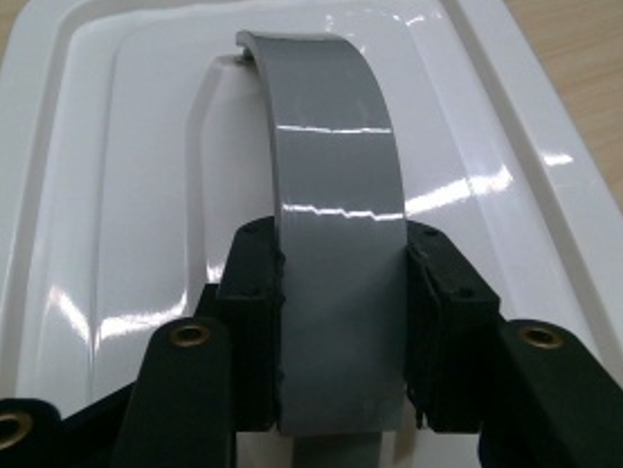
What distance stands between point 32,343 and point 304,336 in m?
0.11

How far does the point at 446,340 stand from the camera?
0.258 ft

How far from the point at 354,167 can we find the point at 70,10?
200mm

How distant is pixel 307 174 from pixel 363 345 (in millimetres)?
36

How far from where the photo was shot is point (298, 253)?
0.307 ft

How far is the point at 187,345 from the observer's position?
6.9 cm

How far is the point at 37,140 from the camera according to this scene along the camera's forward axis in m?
0.19

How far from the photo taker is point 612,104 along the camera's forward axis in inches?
9.44

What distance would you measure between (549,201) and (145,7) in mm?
209

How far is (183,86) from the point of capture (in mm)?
217

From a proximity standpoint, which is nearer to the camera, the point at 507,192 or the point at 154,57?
the point at 507,192

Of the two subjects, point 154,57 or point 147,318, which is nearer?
point 147,318

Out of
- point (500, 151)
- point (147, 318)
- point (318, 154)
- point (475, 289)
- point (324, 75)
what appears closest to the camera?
point (475, 289)

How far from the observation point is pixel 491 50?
0.23 meters

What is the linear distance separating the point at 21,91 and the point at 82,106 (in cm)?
2.5

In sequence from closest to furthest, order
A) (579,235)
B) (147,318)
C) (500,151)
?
(147,318) → (579,235) → (500,151)

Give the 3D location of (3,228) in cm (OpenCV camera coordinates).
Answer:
(-11.1, -0.2, 17.2)

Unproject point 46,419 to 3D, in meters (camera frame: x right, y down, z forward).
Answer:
(-0.033, 0.023, 0.059)

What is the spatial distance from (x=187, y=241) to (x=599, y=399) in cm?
14.5

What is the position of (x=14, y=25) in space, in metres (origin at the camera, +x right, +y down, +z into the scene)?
(-0.138, -0.097, 0.222)

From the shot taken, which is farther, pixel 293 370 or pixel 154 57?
pixel 154 57

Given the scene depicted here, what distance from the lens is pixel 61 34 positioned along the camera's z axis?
0.22 metres

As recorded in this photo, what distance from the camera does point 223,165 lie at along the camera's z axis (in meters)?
0.20
